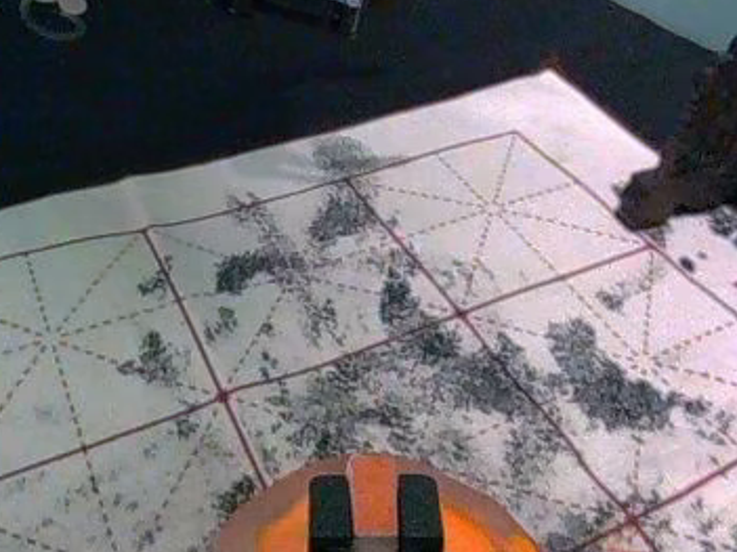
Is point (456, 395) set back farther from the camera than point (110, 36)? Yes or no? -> no
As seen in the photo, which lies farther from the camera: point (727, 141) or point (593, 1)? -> point (593, 1)
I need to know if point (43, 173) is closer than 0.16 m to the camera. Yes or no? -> no
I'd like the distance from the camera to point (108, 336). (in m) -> ~0.31 m
